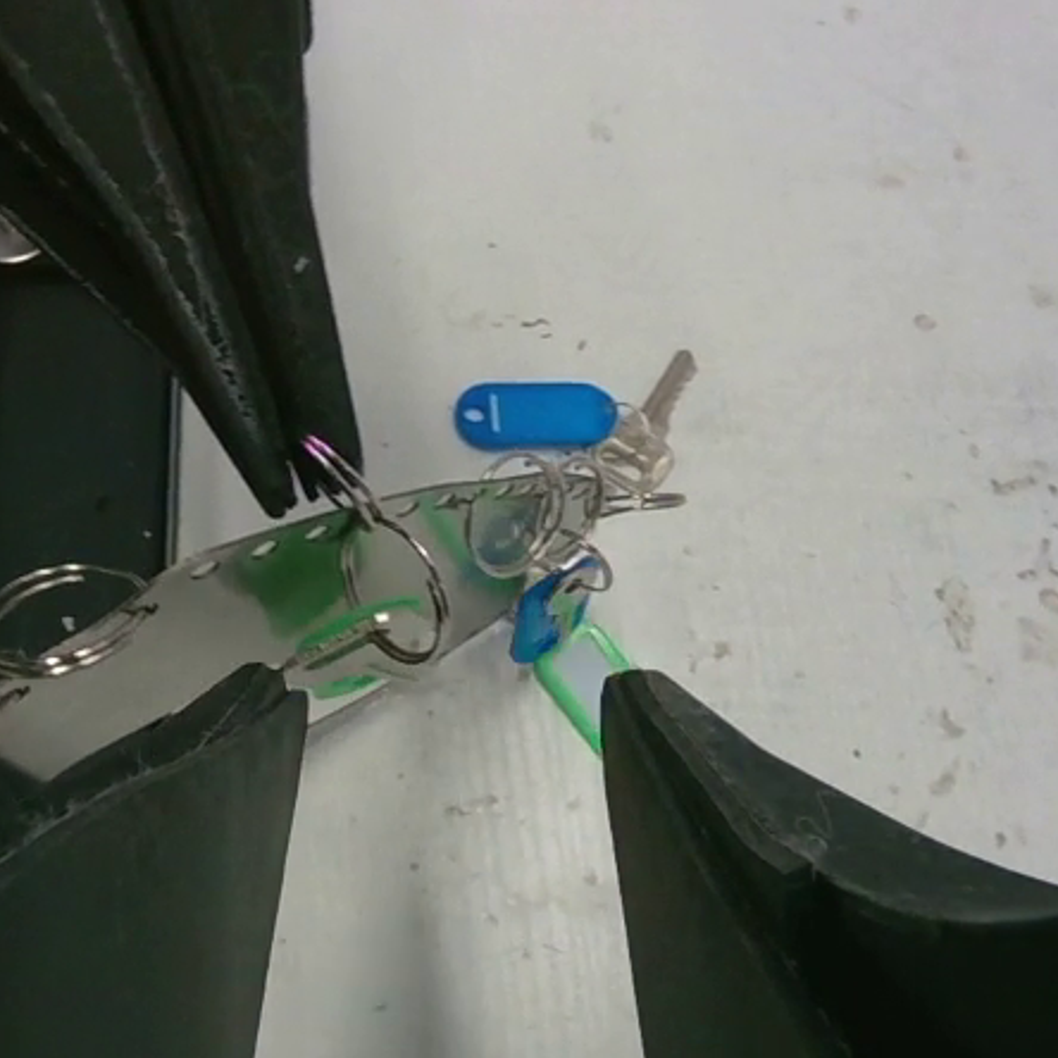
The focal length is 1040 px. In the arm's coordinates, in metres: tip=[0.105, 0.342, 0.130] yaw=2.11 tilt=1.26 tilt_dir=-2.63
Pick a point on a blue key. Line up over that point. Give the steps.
Blue key: pixel (542, 413)
Where the gripper would land: (414, 821)
Offset right in the picture: about 0.036 m
Offset up in the picture: about 0.120 m
Picture right, in the arm's axes = (cos(yaw), sin(yaw)) = (cos(2.11), sin(2.11)) = (-0.513, 0.858)
Picture up, in the arm's axes = (-sin(yaw), cos(yaw)) = (-0.858, -0.513)
Move = offset right * picture right + offset up * picture up = 0.036 * (-0.513, 0.858) + 0.120 * (-0.858, -0.513) = (-0.121, -0.031) m
New position = tip + move = (0.105, 0.342) + (-0.121, -0.031) = (-0.016, 0.311) m
Distance to move = sqrt((-0.121)^2 + (-0.031)^2) = 0.125 m
Lined up to begin with (within 0.02 m)? 0.125 >= 0.02, so no
